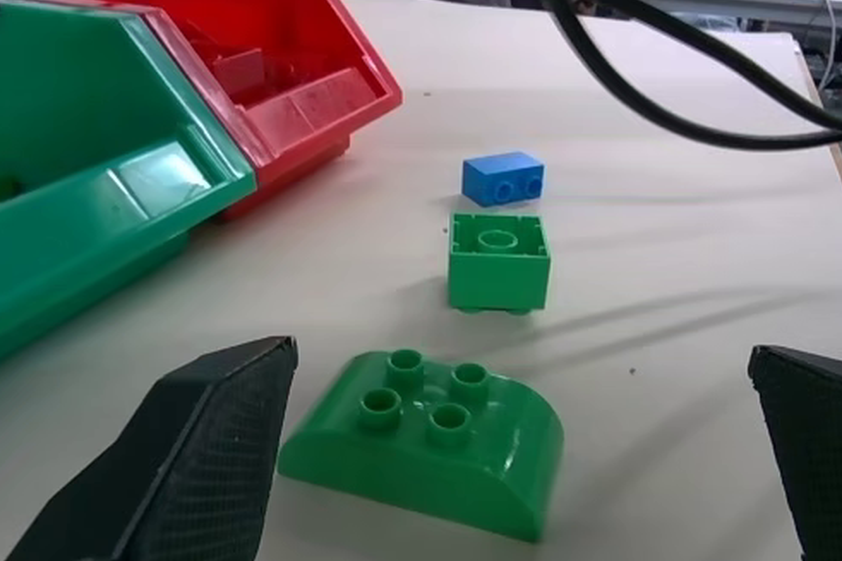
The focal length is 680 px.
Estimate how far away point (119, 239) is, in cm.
18.6
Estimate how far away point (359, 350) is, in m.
0.20
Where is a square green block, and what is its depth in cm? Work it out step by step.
Location: (498, 259)
Edges: (450, 260), (549, 264)
Size in the image = √((549 - 450)² + (264 - 260)²) = 99 px
Real size ≈ 3.1 cm
Distance from the camera = focal length · real size / size in the image = 680 · 3.1 / 99 = 21.3 cm
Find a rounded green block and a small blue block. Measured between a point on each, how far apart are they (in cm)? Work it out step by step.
Rounded green block: pixel (426, 443), depth ≈ 14.4 cm
Small blue block: pixel (501, 175), depth ≈ 28.6 cm
Offset in the image plane ≈ 9.0 cm
Depth offset = 28.6 - 14.4 = 14.2 cm
Distance = √(offset in the image plane² + depth offset²) = √(9.0² + 14.2²) = 16.8 cm
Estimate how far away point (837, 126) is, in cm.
24.6
